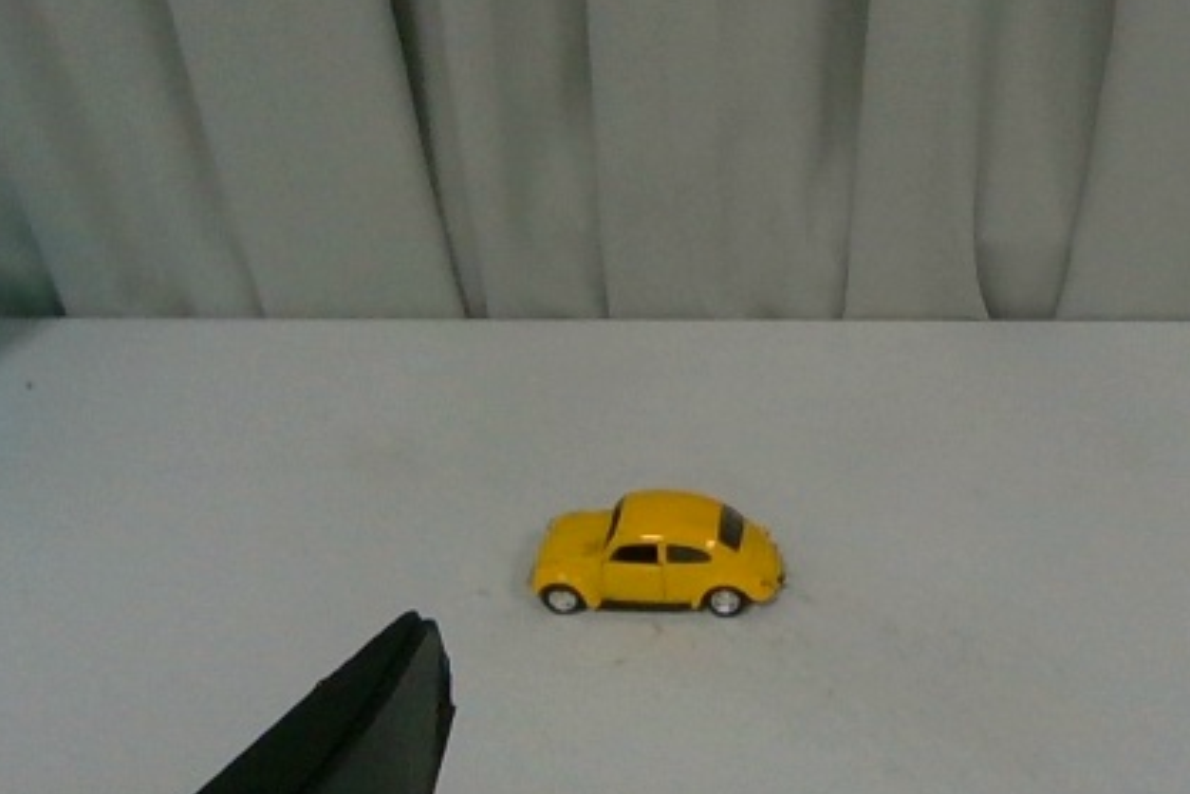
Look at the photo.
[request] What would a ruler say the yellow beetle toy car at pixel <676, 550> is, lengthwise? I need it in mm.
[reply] Estimated 96 mm.
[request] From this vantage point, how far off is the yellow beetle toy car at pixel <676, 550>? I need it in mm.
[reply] I'd say 438 mm.
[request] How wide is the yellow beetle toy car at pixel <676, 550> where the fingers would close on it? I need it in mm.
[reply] Around 46 mm across.
